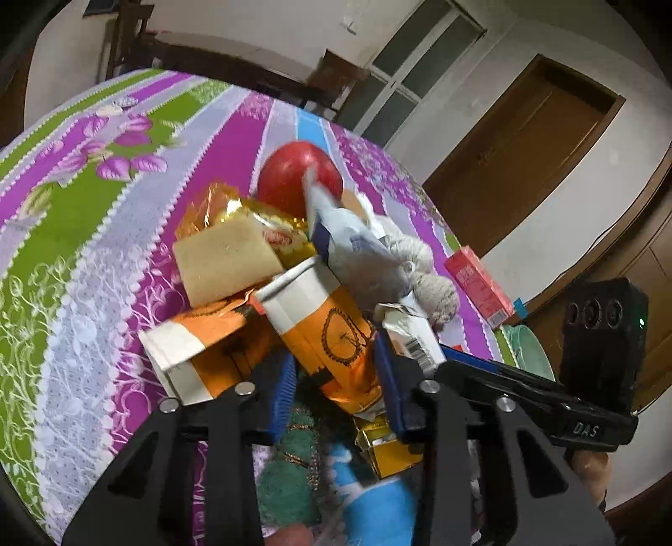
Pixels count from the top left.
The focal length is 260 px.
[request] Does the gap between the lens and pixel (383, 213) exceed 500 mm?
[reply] no
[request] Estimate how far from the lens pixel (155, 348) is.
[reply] 76 mm
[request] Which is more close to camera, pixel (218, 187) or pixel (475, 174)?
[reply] pixel (218, 187)
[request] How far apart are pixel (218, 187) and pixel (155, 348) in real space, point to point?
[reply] 118 mm
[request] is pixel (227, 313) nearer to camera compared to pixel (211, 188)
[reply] yes
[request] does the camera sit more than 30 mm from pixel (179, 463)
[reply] yes
